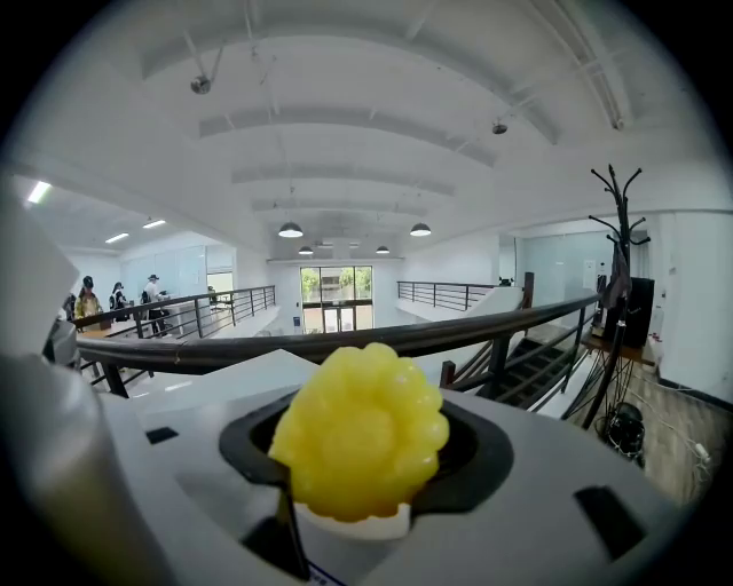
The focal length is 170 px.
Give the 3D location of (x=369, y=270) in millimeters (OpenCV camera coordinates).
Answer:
(117, -1246, 7638)

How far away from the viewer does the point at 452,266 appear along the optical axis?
187.40 inches

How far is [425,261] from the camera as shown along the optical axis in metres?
6.062

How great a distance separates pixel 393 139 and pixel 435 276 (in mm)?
4202

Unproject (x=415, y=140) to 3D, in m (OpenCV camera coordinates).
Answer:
(0.869, -2.848, 2.397)

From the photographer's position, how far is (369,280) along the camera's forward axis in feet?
25.214

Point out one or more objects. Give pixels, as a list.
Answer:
- corn cob [357,433]

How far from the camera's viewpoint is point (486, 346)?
2.356m

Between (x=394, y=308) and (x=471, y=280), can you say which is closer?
(x=471, y=280)

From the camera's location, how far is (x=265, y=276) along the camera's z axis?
600.2 cm

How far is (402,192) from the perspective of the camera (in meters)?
4.158

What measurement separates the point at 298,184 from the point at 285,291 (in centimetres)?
449.7

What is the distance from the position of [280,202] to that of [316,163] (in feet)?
6.018

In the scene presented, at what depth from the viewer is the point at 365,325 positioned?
7849mm

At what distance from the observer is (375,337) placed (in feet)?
1.290

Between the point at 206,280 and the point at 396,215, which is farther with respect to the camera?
the point at 396,215

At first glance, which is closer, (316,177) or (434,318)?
(316,177)

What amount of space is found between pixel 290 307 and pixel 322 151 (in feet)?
19.393
